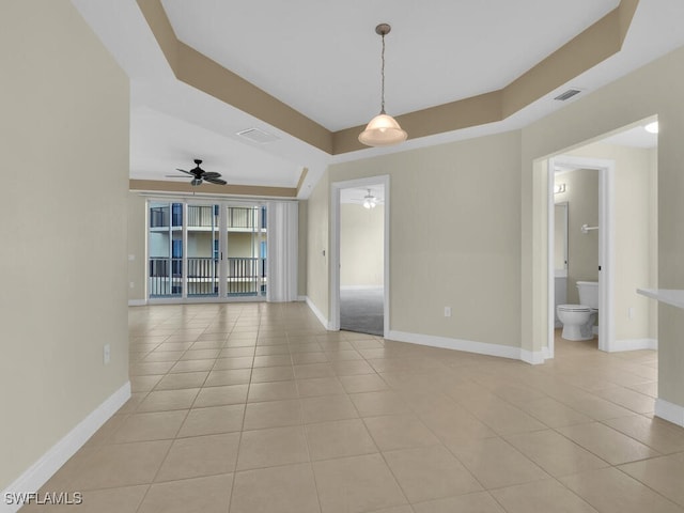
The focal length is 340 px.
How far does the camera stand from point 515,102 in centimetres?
321

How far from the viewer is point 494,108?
346 centimetres

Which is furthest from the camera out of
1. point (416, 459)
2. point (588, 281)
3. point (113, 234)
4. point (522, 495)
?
point (588, 281)

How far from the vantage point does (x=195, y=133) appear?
15.3 feet

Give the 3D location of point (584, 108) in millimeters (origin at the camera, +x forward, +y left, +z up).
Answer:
(2887, -2056, 1257)

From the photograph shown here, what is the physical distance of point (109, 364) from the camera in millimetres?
2344

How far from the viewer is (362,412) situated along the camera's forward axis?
2447 millimetres

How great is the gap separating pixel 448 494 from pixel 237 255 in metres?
7.60

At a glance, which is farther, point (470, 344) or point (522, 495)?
point (470, 344)

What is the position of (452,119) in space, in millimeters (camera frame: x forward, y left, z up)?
(3705, -1206, 1497)

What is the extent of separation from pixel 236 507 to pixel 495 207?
3.59 meters

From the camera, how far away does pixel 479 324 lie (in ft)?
12.9

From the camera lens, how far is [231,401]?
263 cm

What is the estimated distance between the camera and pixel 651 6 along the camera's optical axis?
73.1 inches

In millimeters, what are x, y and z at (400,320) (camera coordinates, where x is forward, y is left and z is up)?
(4484, -768, -839)

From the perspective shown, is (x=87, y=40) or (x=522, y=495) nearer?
(x=522, y=495)

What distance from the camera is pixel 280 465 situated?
1818mm

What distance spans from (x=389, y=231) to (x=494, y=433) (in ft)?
9.34

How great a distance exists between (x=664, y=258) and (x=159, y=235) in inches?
333

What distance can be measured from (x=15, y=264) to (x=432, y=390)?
278 cm

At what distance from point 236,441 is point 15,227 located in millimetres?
1579

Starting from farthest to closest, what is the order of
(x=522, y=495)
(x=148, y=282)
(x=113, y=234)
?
(x=148, y=282) > (x=113, y=234) > (x=522, y=495)

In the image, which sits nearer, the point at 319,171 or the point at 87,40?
the point at 87,40
